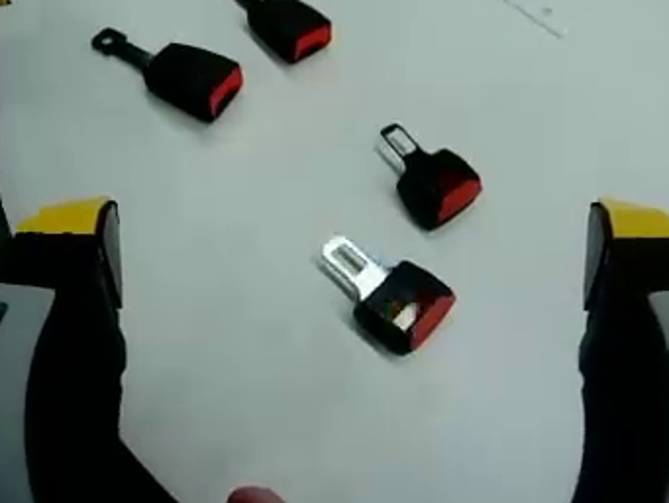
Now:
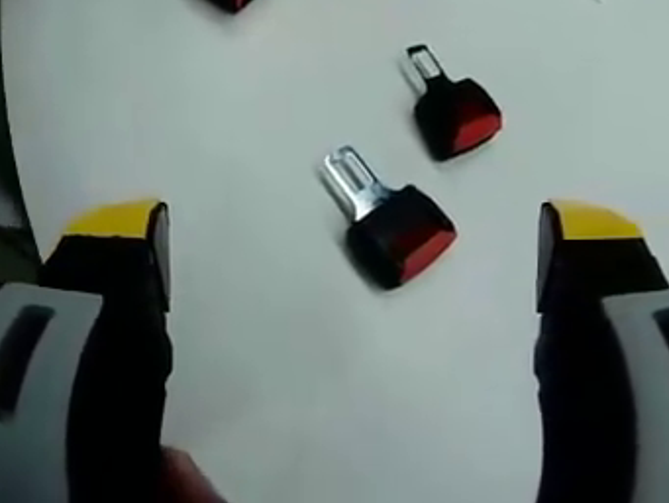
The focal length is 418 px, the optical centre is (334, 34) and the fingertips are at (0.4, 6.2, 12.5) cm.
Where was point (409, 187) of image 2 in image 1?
[403, 263]
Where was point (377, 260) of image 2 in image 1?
[386, 332]
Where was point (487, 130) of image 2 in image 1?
[468, 195]
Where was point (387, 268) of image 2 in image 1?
[396, 338]
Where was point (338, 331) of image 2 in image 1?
[358, 398]
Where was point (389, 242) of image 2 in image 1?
[394, 315]
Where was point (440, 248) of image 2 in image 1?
[441, 313]
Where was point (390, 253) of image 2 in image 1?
[396, 325]
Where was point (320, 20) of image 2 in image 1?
[293, 116]
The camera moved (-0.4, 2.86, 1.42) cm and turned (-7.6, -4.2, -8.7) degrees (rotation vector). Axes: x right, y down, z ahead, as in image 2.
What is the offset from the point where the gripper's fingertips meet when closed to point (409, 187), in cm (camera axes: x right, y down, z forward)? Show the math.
Match in image 1: (403, 263)
Lens distortion: too large to triangulate
Estimated depth ≈ 22.6 cm
Right of the camera ≈ 4.3 cm
Down from the camera ≈ 8.8 cm
From the fingertips = (right, down, depth) − fingertips = (4.3, 8.8, 22.6) − (0.4, 6.2, 12.5) = (3.9, 2.6, 10.1) cm
Would closing now pinch that exact spot? no
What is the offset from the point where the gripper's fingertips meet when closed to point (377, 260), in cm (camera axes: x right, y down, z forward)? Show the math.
Match in image 1: (386, 332)
Lens distortion: too large to triangulate
Estimated depth ≈ 20.0 cm
Right of the camera ≈ 2.3 cm
Down from the camera ≈ 12.1 cm
From the fingertips = (right, down, depth) − fingertips = (2.3, 12.1, 20.0) − (0.4, 6.2, 12.5) = (1.9, 5.9, 7.5) cm
Would closing now pinch that exact spot? no
